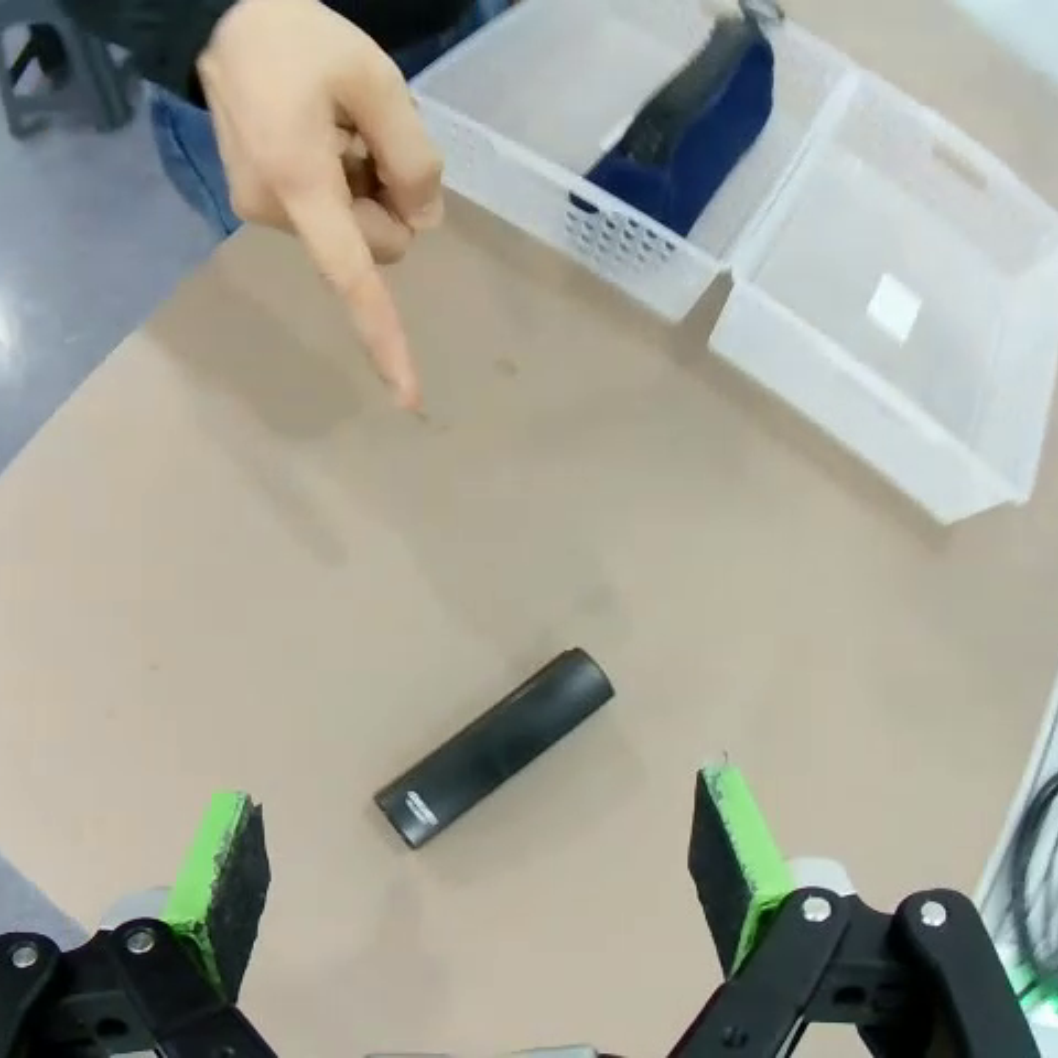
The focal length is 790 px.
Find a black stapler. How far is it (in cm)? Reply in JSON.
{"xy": [497, 750], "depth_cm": 33.3}
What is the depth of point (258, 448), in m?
0.41
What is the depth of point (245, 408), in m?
0.42
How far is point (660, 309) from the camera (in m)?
0.45
